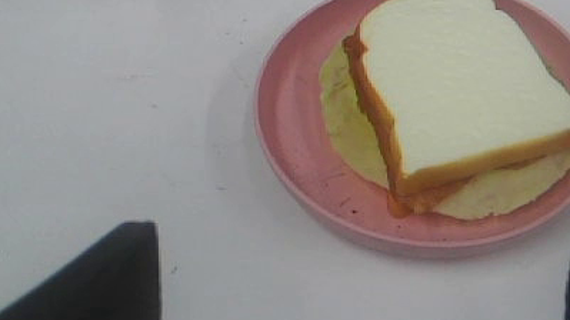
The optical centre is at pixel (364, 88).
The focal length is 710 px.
Roughly where is the sandwich relative to the camera, in cm? Use x right, y down, z forward for the axes and give x, y, z.
Answer:
[5.6, 2.3, 38.5]
